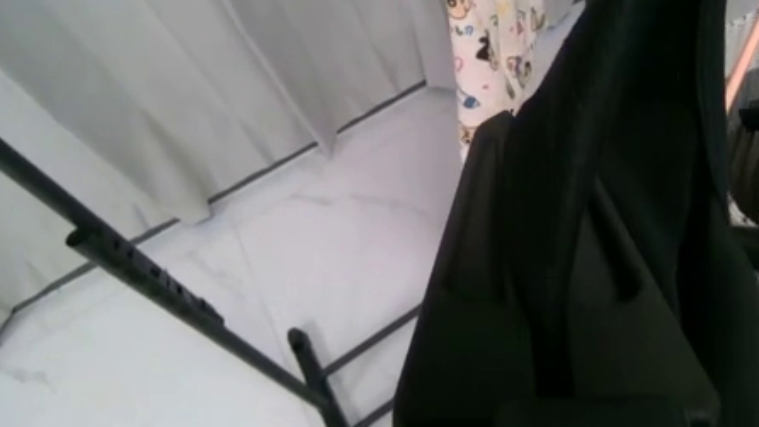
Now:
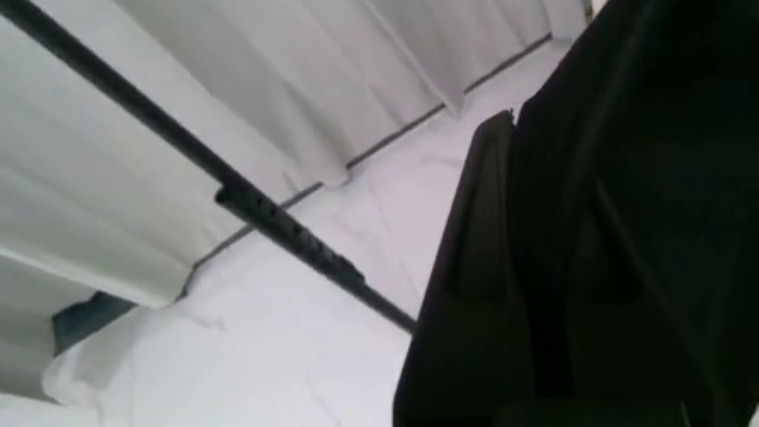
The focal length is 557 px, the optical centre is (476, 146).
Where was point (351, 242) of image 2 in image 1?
[209, 282]
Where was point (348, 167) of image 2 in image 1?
[209, 203]
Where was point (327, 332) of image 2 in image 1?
[174, 380]
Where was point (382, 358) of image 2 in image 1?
[235, 405]
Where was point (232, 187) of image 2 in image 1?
[86, 229]
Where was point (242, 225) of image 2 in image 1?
[80, 264]
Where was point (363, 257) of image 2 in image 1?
[222, 299]
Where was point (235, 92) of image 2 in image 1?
[86, 120]
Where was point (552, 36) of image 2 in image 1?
[426, 83]
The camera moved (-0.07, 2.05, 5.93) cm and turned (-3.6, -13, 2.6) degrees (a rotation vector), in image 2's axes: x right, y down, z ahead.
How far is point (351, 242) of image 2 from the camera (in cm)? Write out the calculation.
In image 1: (209, 282)
Lens distortion: small
With the camera's turn undone = (209, 282) rotated by (3.6, 13, -2.6) degrees = (359, 245)
Shift in x = 359 - 351 = 8 px, too small to triangulate
Depth ≈ 146.7 cm
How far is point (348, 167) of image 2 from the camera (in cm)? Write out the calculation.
In image 1: (209, 203)
Lens distortion: small
With the camera's turn undone = (209, 203) rotated by (3.6, 13, -2.6) degrees = (354, 173)
Shift in x = 354 - 348 = 6 px, too small to triangulate
Depth ≈ 160.1 cm
